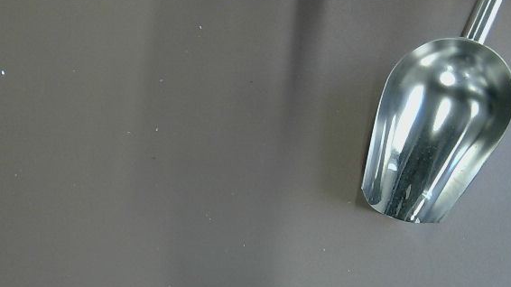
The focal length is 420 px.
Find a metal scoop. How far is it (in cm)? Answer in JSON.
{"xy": [448, 97], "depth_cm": 32.7}
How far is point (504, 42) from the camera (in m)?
0.348
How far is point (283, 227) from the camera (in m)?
0.349
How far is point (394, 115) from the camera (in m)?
0.324
